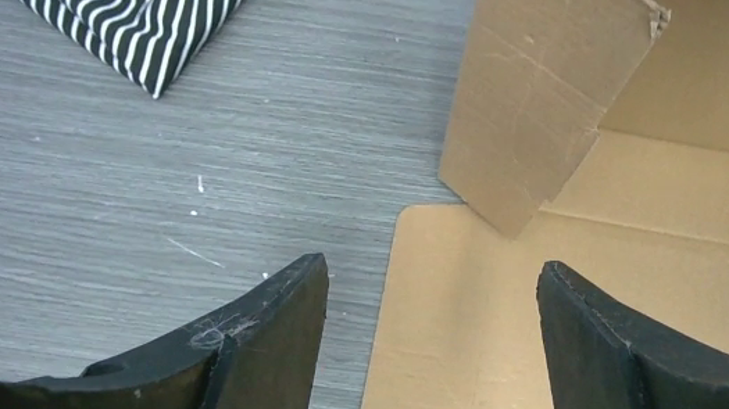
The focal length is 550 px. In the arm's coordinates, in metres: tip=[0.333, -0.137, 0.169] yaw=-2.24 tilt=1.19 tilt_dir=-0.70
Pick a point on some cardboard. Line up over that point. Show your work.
Cardboard: at (661, 131)
Where the gripper would land: (406, 319)
Error right in the picture ~ 0.150 m
Error up in the picture ~ 0.113 m
Picture right, in the arm's axes = (cos(yaw), sin(yaw)) = (cos(-2.24), sin(-2.24)) = (-0.620, -0.784)
Picture up, in the arm's axes = (-sin(yaw), cos(yaw)) = (0.784, -0.620)
Move = error right * picture right + error up * picture up = 0.150 * (-0.620, -0.784) + 0.113 * (0.784, -0.620) = (-0.004, -0.188) m
Goal = tip + move = (0.333, -0.137) + (-0.004, -0.188) = (0.329, -0.325) m
Length of the move = sqrt((-0.004)**2 + (-0.188)**2) = 0.188 m
Already lined up (within 0.02 m)? 0.188 >= 0.02, so no
